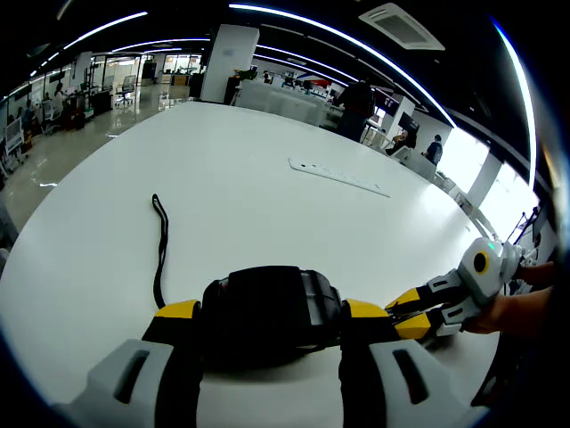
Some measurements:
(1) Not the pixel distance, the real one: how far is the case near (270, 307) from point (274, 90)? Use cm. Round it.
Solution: ~102 centimeters
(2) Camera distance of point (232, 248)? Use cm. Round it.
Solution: ~19 centimeters
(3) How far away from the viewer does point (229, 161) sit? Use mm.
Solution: ~330 millimeters
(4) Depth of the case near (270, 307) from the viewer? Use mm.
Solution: ~76 millimeters
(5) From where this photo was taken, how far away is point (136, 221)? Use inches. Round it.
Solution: ~7 inches
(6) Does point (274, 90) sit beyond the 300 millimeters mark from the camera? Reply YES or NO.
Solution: YES
